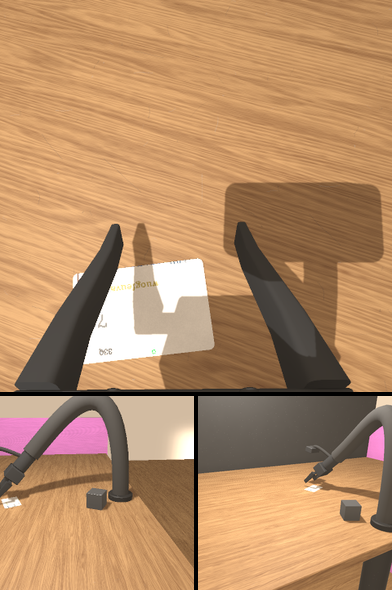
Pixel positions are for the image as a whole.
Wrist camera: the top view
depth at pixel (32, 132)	16.6 centimeters
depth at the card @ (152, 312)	14.6 centimeters
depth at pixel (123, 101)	17.3 centimeters
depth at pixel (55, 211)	15.6 centimeters
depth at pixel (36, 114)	16.9 centimeters
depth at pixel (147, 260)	15.3 centimeters
